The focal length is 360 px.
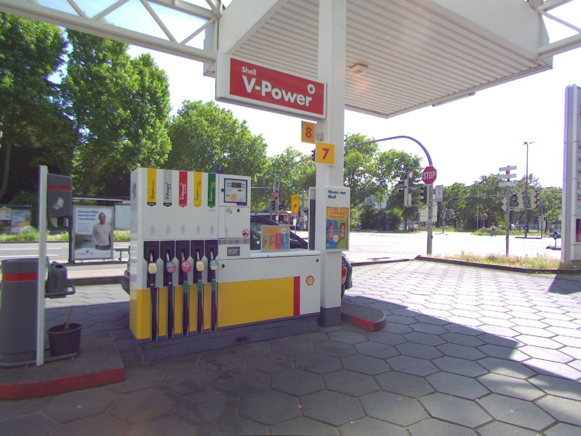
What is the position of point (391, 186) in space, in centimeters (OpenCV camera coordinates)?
(1859, -555, 6697)

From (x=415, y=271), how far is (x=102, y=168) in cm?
3818

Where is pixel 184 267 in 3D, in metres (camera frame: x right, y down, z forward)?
(-1.14, 0.51, 3.80)

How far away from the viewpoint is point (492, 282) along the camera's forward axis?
905cm

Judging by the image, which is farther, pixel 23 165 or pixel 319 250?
pixel 23 165

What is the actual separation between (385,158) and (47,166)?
2281 inches

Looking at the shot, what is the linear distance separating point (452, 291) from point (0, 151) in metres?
46.8

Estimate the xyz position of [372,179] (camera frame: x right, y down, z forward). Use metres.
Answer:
(16.29, -7.33, 71.87)

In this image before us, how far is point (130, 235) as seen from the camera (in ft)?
11.5

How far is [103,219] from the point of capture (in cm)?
1267

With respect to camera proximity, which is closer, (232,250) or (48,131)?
(232,250)

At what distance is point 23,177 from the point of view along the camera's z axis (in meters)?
38.8

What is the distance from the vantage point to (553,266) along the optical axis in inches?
442

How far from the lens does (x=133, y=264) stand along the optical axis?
3.49 meters

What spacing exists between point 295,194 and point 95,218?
30.0 ft

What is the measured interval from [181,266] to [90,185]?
42546 mm

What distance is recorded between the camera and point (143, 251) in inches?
140

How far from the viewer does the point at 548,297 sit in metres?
7.33

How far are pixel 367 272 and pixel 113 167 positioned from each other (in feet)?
110

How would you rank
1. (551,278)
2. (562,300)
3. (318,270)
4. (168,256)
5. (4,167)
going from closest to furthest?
(168,256) → (318,270) → (562,300) → (551,278) → (4,167)

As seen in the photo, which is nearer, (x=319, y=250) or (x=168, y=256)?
(x=168, y=256)

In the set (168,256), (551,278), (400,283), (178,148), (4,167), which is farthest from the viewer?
(178,148)

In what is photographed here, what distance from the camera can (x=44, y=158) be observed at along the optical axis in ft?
108
